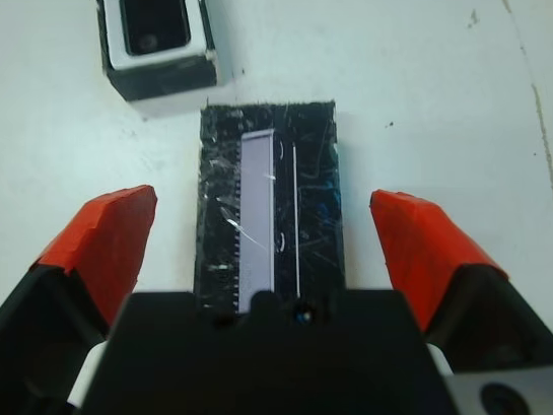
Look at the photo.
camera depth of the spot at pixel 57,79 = 15 centimetres
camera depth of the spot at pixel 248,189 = 11 centimetres
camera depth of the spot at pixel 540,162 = 14 centimetres
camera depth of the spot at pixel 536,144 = 14 centimetres
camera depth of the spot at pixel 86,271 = 8 centimetres
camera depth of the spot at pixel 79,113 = 15 centimetres
